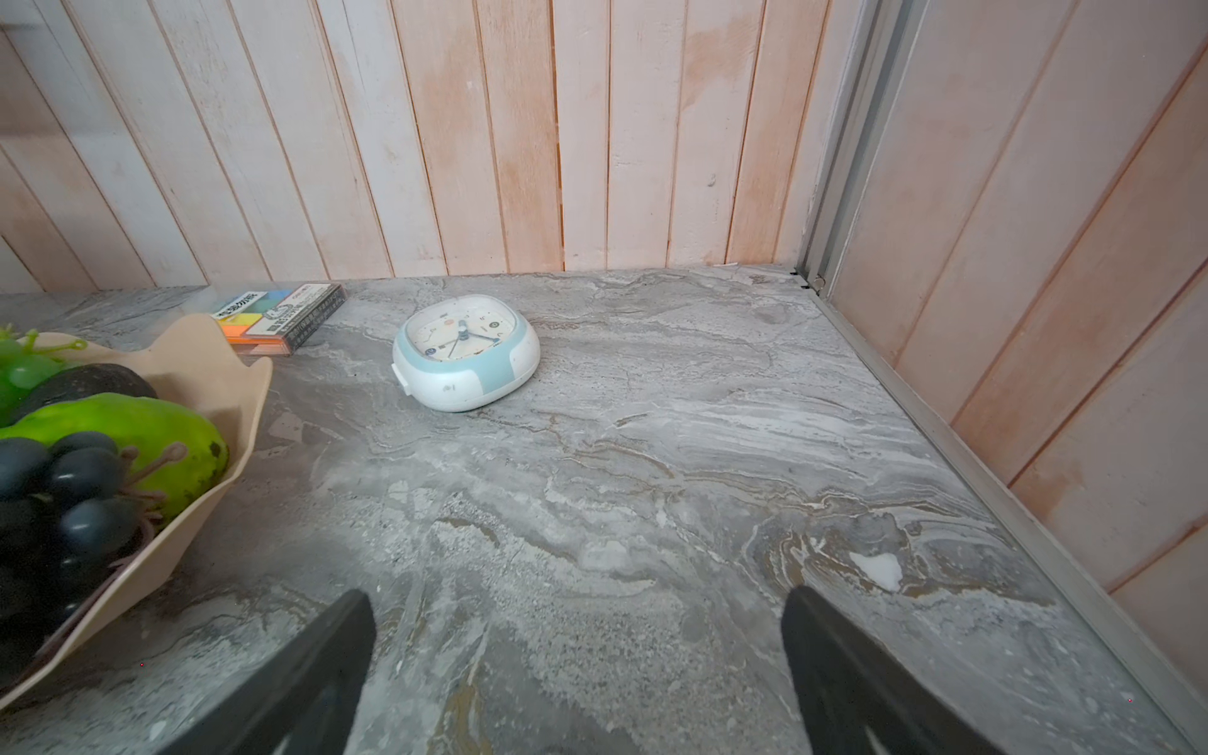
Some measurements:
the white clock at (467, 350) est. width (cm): 9.6
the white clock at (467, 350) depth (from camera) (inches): 11.6
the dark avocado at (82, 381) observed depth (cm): 22.3
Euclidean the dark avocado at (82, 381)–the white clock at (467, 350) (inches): 7.9
